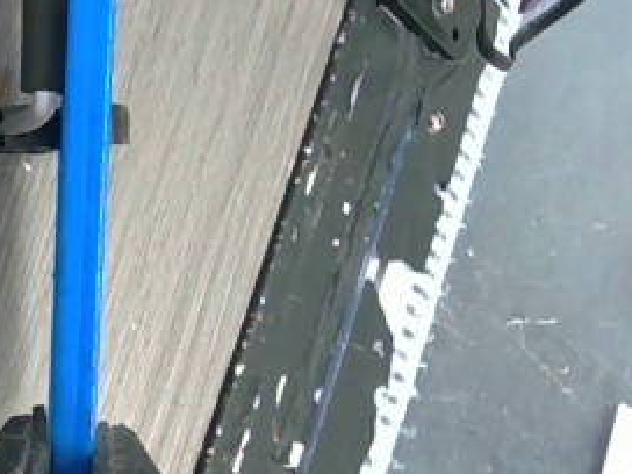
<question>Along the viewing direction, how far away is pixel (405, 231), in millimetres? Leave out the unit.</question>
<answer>513</answer>
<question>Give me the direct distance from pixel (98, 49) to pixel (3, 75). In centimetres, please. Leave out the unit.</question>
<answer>22.3</answer>
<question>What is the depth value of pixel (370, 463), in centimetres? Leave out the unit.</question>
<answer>50.3</answer>
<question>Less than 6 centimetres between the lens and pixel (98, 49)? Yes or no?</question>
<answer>No</answer>
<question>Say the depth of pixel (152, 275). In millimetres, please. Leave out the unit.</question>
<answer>383</answer>
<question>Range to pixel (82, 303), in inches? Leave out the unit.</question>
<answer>4.7</answer>
